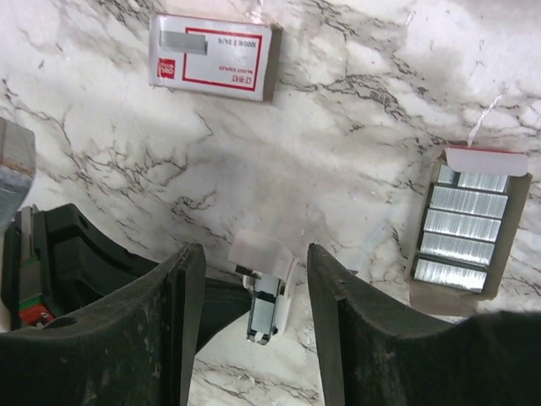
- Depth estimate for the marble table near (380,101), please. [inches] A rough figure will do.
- 7 in
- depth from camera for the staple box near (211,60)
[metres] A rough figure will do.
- 0.19 m
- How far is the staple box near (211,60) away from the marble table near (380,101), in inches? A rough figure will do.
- 4 in
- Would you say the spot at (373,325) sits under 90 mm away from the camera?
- yes
